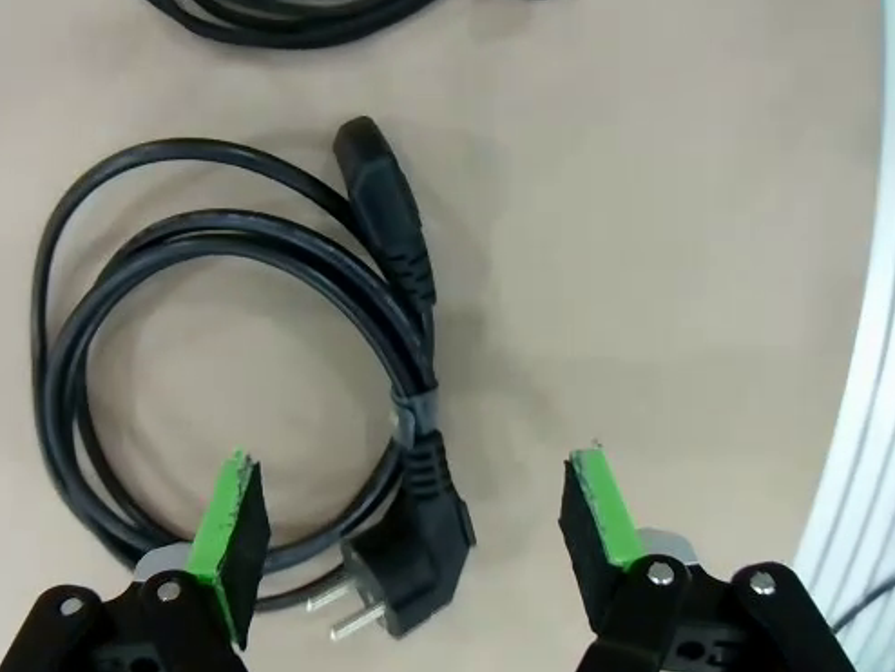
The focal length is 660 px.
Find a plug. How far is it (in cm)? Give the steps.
Location: (383, 200)
Edges: (357, 118), (413, 305)
Apparent span = sqrt((413 - 357)^2 + (305 - 118)^2) = 195 px
Real span: about 6.0 cm
Depth = focal length * real span / apparent span = 660 * 6.0 / 195 = 20.3 cm
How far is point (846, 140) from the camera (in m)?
0.197
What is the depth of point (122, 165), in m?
0.204
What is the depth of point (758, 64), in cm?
19.5
